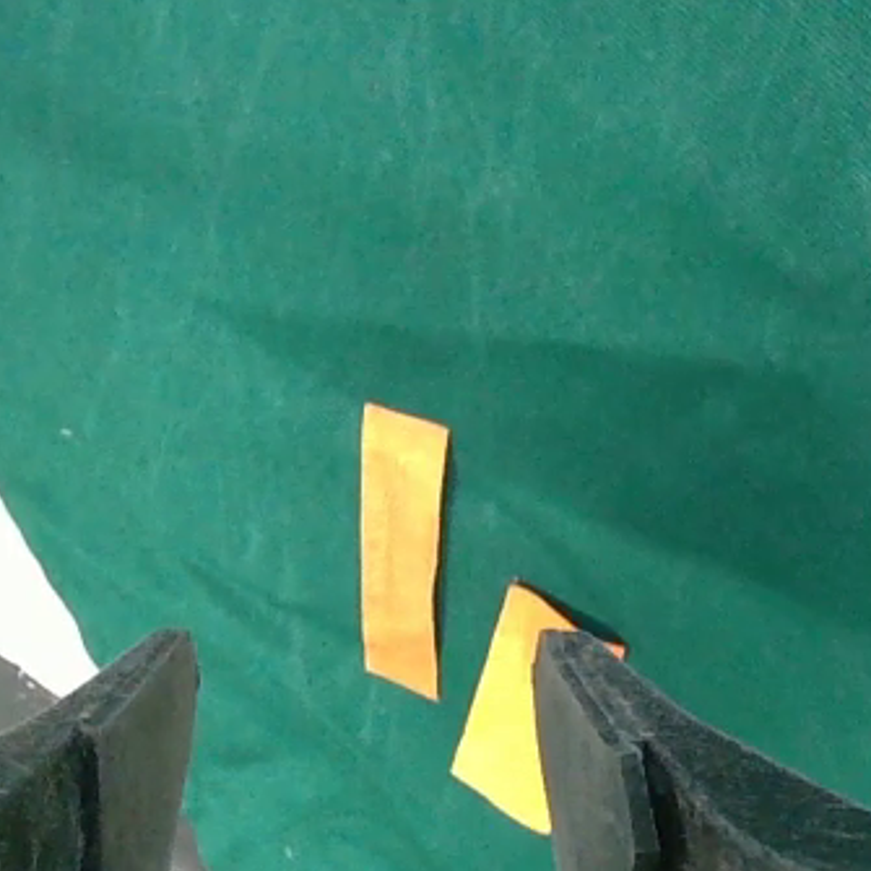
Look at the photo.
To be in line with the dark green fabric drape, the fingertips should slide 2.3 inches right.
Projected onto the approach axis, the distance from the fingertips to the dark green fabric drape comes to 1.5 inches.
